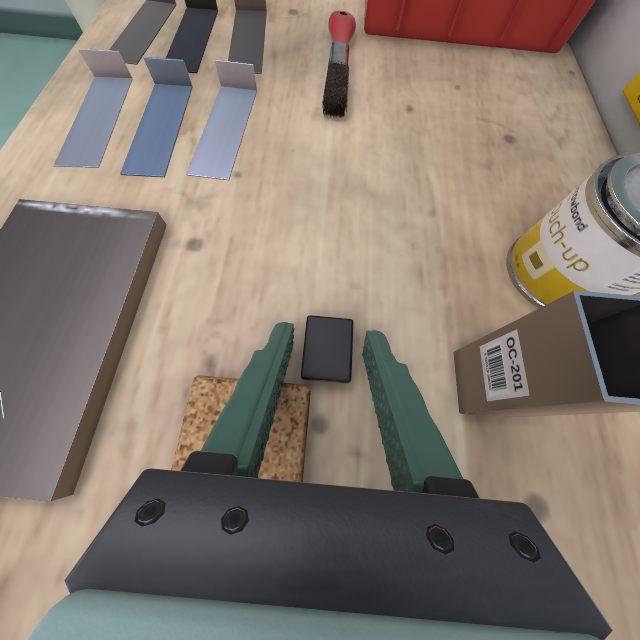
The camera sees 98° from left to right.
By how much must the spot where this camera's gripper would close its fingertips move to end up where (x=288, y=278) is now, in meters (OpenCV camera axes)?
(-0.028, -0.042, 0.033)

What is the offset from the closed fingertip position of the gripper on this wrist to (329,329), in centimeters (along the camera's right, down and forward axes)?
(0.0, -0.6, 0.3)

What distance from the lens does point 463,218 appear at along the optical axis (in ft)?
0.748

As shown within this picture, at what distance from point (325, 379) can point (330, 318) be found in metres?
0.038

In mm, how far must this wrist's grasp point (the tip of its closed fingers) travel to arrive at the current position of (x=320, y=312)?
30

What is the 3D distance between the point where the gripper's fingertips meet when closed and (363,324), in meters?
0.035

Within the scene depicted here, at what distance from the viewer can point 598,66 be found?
0.288 m

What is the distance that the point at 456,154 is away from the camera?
255mm

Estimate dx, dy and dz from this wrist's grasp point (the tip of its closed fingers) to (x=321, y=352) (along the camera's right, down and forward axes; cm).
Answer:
(-0.4, 0.8, -0.2)

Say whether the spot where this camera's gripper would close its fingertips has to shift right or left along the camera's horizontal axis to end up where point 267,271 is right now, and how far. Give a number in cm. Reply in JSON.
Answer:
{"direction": "left", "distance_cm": 4.4}

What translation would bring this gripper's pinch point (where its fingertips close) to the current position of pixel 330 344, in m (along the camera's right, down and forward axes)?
(0.001, 0.003, 0.000)

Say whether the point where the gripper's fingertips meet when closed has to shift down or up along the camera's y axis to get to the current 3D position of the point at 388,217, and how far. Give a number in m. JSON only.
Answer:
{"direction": "up", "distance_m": 0.095}

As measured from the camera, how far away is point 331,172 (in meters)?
0.240

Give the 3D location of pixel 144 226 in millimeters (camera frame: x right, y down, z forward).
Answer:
(-124, -66, 195)

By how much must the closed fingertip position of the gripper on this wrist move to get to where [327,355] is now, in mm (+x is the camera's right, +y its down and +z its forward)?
(-1, 10, -3)

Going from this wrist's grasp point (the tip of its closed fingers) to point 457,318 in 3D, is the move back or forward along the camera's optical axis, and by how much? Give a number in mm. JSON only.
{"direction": "forward", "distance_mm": 27}

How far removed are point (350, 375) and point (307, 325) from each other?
0.040 metres

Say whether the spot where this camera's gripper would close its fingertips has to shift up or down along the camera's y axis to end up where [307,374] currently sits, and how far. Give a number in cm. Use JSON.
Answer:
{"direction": "down", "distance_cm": 2.0}

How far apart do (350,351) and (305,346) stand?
0.027m

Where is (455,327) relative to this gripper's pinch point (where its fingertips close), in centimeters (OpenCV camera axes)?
(8.9, -0.6, 2.5)
